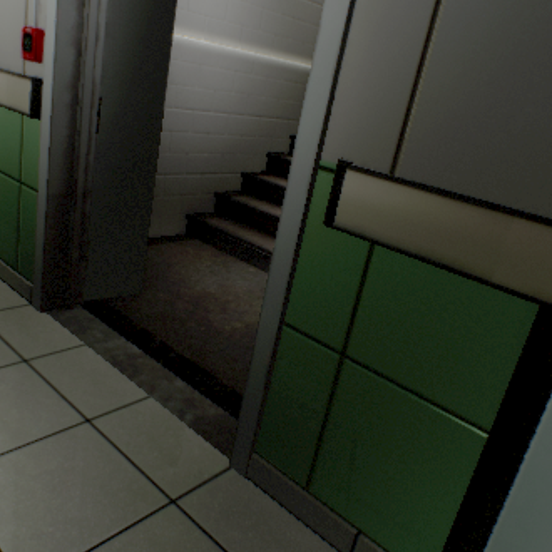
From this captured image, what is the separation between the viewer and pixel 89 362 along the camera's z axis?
2366mm

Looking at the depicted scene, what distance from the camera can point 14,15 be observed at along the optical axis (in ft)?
8.14

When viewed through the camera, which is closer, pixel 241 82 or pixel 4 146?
pixel 4 146

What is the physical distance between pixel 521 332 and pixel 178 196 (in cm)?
335

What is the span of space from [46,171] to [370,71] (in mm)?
1697

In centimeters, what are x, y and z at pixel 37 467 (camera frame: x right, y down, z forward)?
(-79, 63, 172)

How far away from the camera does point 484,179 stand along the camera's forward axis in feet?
4.20

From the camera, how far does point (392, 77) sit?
1.38 metres

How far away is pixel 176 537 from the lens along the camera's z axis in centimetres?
160

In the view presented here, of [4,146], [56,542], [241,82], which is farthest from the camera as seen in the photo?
[241,82]

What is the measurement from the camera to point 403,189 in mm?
1347

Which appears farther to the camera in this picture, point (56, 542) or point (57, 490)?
point (57, 490)

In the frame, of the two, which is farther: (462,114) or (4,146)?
(4,146)

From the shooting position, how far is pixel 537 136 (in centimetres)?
120

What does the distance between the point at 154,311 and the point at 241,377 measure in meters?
0.74

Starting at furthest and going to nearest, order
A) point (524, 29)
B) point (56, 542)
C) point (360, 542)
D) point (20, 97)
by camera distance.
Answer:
point (20, 97) → point (360, 542) → point (56, 542) → point (524, 29)

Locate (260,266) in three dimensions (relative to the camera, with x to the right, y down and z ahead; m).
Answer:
(-0.13, -0.07, 4.00)

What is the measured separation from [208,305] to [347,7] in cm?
210

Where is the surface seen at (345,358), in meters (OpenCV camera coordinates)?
(0.20, 0.24, 1.59)

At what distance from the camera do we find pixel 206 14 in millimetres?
3816

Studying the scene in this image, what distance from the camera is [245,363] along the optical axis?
104 inches

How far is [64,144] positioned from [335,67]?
60.9 inches

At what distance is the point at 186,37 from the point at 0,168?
1703mm
